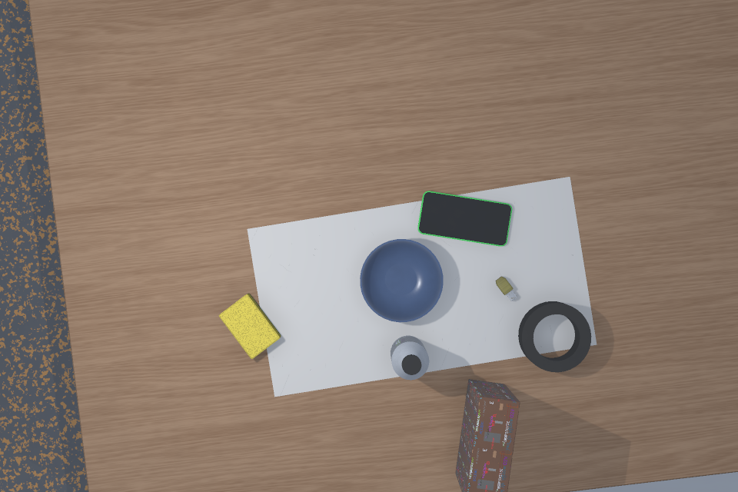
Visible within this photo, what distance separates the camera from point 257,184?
2.030 m

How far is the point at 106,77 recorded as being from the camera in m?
2.027

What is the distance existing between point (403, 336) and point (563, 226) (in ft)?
1.060

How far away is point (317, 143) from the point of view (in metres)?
2.029

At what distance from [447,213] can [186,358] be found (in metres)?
0.498

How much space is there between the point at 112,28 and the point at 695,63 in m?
0.970

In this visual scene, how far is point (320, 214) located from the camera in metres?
2.030

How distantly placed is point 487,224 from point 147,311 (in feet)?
1.920

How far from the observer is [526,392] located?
6.677 ft

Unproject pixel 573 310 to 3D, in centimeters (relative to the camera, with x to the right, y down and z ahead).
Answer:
(33.3, 10.4, 198.4)

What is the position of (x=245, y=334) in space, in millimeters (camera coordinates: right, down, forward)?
(-202, 145, 1995)

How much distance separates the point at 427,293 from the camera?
201.5cm

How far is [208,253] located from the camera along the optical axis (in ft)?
6.665

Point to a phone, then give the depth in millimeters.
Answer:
(464,218), 2022 millimeters

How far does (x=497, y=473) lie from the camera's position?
1.825 m
